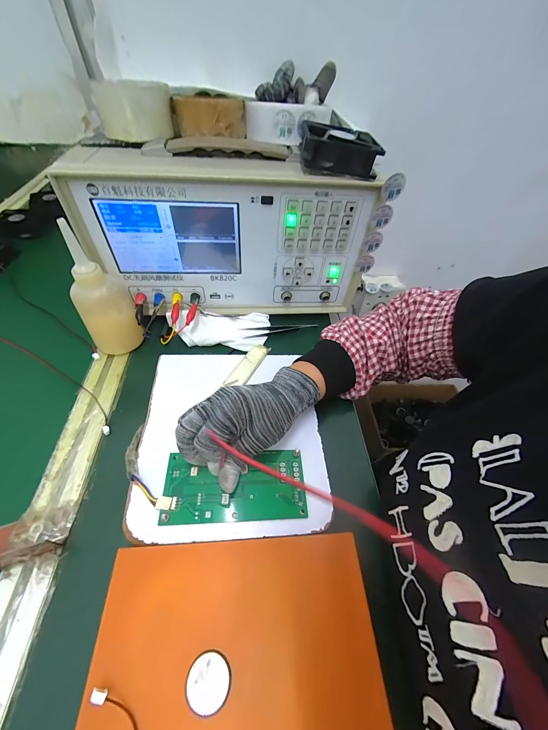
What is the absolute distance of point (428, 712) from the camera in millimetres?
174

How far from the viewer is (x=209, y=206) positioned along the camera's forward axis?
12.21 inches

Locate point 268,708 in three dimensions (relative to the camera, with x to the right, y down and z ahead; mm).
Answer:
(-4, 226, 182)

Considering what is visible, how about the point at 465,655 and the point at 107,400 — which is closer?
the point at 465,655

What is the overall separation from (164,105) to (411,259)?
1.719 feet

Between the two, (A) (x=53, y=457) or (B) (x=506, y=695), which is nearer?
(B) (x=506, y=695)

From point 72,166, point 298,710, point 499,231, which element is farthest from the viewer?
point 499,231

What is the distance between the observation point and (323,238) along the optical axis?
348mm

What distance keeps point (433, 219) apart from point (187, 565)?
64.4cm

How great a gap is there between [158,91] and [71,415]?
37.8cm

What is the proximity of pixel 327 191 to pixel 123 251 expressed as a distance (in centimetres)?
25.4

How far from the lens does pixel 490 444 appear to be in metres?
0.199

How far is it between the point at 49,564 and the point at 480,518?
0.339 metres

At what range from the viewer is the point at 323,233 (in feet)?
1.125

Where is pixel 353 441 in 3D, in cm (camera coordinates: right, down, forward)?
(9.8, 9.4, 33.9)

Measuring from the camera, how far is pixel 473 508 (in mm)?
184

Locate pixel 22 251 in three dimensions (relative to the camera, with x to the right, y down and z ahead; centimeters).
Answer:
(-46.0, -20.8, 50.4)

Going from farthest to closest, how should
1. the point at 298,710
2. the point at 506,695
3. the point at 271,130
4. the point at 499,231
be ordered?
the point at 499,231 → the point at 271,130 → the point at 298,710 → the point at 506,695

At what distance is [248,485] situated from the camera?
26.9 centimetres

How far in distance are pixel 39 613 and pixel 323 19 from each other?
2.070 ft

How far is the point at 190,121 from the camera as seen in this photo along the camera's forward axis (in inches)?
12.23

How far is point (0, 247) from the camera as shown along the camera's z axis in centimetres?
49.2

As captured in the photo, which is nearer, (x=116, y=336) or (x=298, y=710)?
(x=298, y=710)
